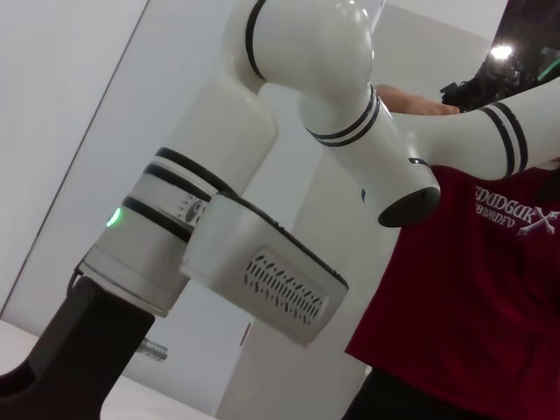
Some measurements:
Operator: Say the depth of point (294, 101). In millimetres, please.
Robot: 958mm.
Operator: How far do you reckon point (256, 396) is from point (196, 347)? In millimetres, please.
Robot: 1043mm.
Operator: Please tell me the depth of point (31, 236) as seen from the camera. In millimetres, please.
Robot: 899mm.
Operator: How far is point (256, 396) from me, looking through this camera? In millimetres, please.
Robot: 1858mm.
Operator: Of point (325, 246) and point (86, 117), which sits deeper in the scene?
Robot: Point (325, 246).
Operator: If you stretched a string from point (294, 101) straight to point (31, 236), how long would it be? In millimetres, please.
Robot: 506mm.
